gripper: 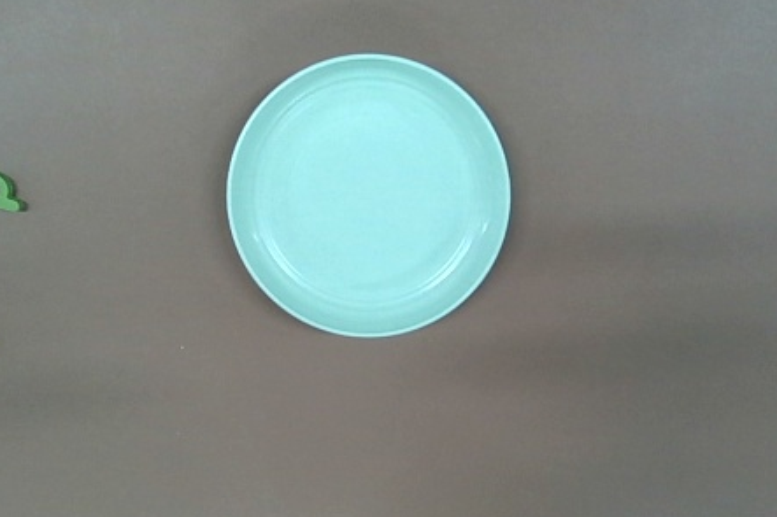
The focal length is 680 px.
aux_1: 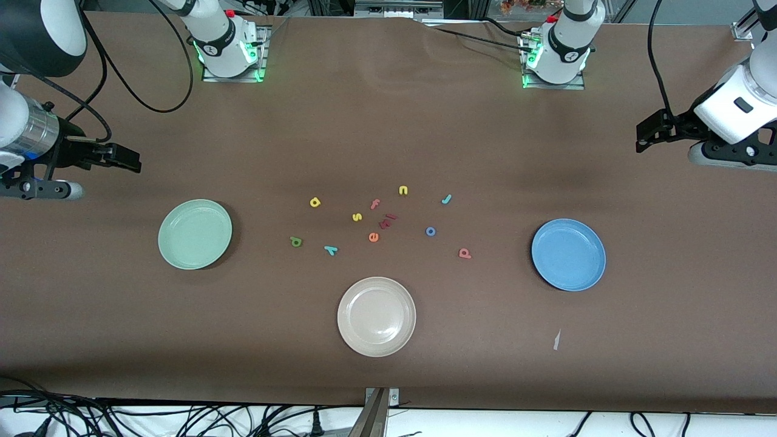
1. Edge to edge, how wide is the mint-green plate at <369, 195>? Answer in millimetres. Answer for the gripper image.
The mint-green plate at <369, 195>: about 198 millimetres.
